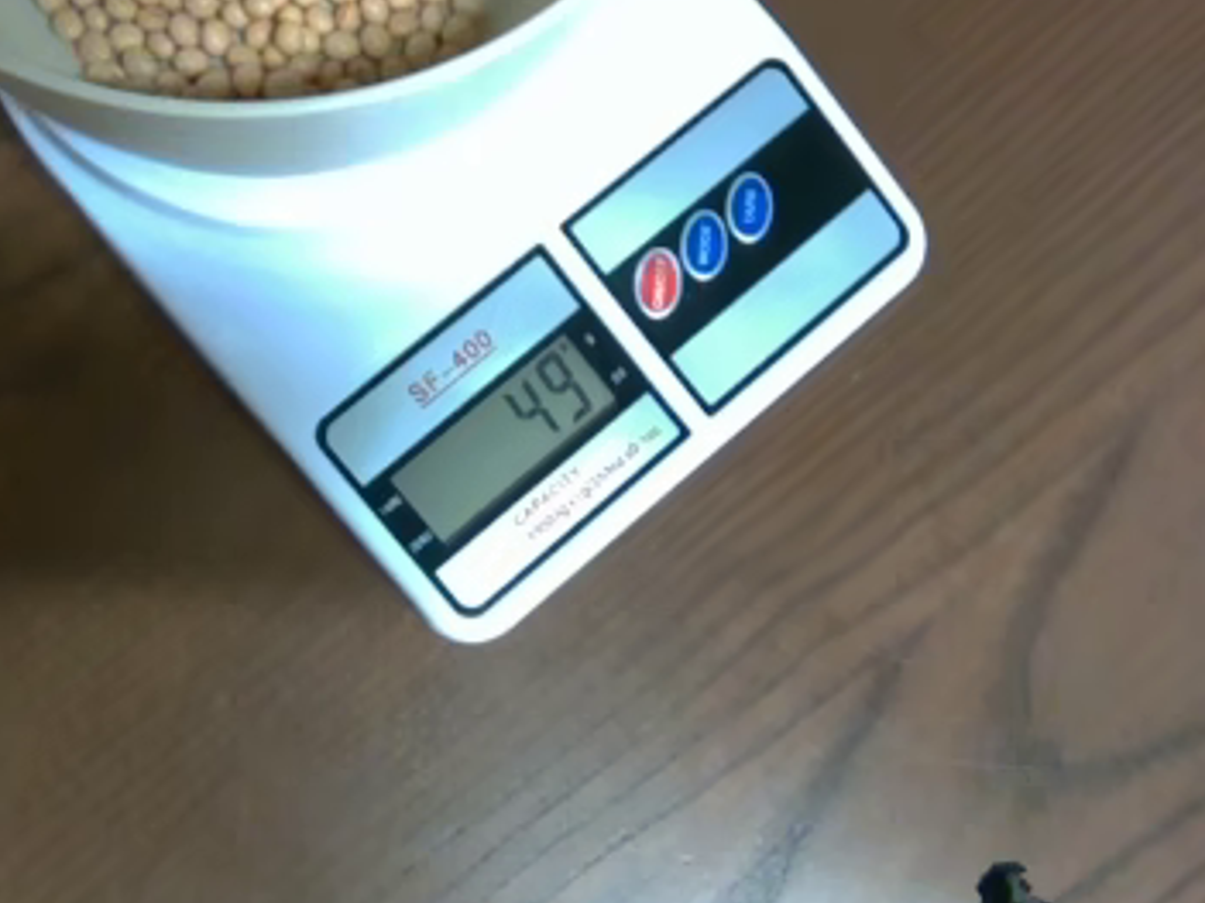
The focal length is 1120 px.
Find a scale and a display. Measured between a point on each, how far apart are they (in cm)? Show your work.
Scale: pixel (506, 310), depth ≈ 25.1 cm
Display: pixel (537, 410), depth ≈ 25.2 cm
Offset across the image ≈ 2.3 cm
Depth offset = 25.2 - 25.1 = 0.1 cm
Total distance = √(offset across the image² + depth offset²) = √(2.3² + 0.1²) = 2.3 cm
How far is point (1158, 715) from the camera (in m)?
0.275
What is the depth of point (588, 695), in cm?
26.5
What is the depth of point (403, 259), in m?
0.249
